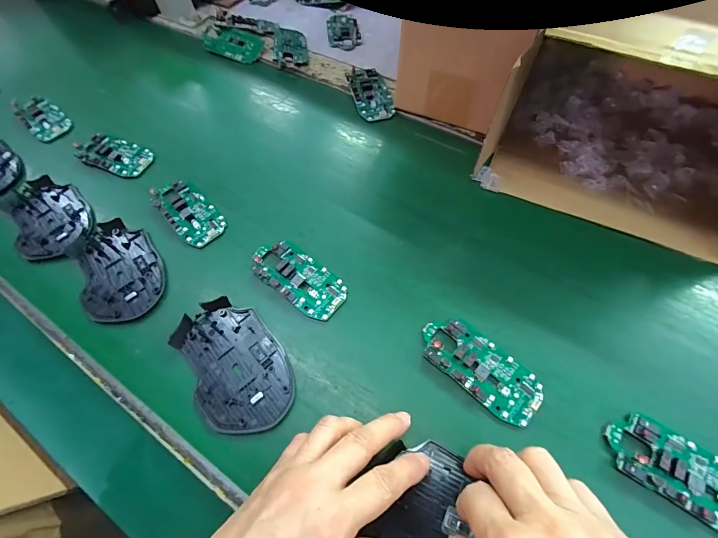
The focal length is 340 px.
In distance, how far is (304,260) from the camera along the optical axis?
0.33 meters

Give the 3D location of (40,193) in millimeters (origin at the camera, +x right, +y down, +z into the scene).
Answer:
(-343, -81, 371)

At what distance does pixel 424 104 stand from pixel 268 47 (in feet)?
0.81

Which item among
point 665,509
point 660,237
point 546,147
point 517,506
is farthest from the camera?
point 546,147

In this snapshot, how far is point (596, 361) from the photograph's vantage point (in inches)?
10.84

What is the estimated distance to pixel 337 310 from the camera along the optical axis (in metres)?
0.30

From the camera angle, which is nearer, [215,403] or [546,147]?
[215,403]

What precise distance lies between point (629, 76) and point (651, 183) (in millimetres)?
159

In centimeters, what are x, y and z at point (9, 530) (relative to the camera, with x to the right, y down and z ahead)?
(-22.0, 16.4, 21.7)

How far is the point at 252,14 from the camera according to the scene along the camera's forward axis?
1.700ft

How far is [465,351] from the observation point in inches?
10.75

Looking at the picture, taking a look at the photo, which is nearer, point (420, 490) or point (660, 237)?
point (420, 490)

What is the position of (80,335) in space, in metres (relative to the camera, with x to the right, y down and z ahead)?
(-0.248, 0.059, 0.307)

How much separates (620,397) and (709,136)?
328mm

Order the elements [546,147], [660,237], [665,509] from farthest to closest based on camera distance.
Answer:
[546,147], [660,237], [665,509]

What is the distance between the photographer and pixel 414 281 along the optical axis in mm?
317

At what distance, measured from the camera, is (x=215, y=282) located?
32.7cm

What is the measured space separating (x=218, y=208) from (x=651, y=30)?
0.40 metres

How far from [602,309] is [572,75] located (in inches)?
11.76

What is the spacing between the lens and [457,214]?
34.4cm

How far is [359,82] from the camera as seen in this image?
1.419ft

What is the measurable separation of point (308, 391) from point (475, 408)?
12.9 cm
